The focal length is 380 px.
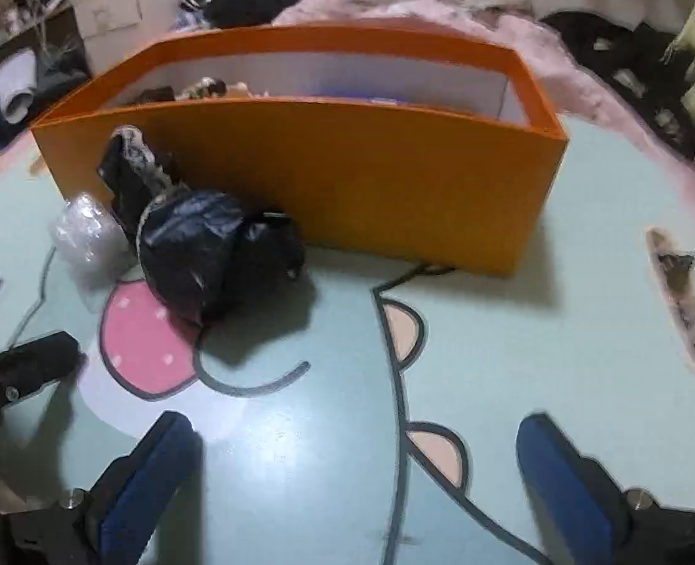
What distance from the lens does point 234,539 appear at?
89 mm

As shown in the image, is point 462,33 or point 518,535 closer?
point 518,535

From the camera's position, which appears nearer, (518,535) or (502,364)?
(518,535)

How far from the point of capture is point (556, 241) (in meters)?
0.17

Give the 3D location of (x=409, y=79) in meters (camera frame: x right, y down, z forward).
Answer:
(0.037, -0.126, 0.212)

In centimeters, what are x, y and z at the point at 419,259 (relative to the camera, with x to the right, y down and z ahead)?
(3.0, -0.9, 15.6)

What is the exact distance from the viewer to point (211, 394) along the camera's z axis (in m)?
0.12

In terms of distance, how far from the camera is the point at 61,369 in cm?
11.2

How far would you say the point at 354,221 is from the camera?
0.15m

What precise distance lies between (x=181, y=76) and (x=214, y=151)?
0.16 m

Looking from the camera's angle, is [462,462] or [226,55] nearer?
[462,462]

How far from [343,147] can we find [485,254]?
0.227 feet

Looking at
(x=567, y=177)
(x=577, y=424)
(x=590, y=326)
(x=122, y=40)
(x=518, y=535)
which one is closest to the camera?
(x=518, y=535)

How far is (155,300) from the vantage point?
0.14 m

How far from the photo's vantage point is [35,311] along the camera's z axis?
14.0cm

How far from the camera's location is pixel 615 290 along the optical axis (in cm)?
14.9

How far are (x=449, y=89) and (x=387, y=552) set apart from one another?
235mm

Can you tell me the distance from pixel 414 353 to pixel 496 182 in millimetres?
66

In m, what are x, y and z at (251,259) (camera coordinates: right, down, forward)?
(-0.030, -0.008, 0.119)

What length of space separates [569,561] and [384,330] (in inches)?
4.09

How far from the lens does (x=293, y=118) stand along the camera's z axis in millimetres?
120

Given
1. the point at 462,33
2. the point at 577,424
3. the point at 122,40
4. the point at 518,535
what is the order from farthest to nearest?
the point at 122,40, the point at 462,33, the point at 577,424, the point at 518,535

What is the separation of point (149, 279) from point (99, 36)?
157.5 centimetres
